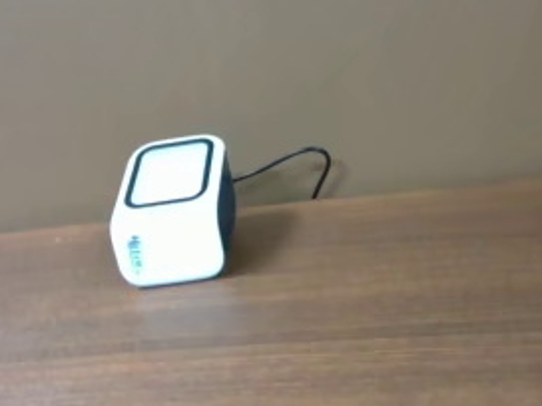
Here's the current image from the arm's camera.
(1) Determine the physical width of the white barcode scanner at <178, 202>.
Solution: 9.8 cm
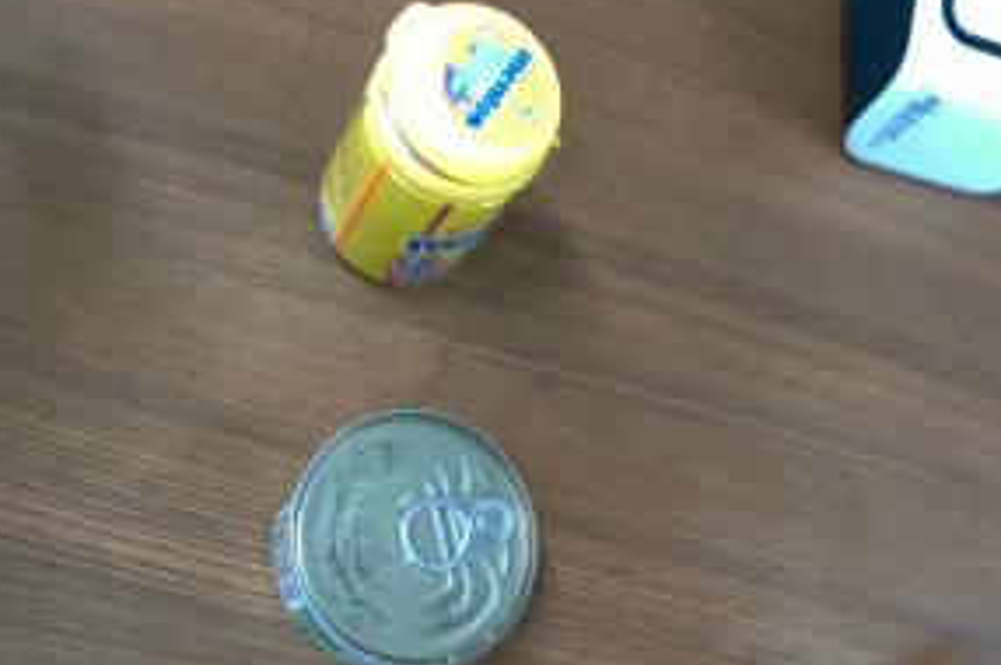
(2) Determine the physical width of the can at <453, 127>.
Solution: 5.2 cm
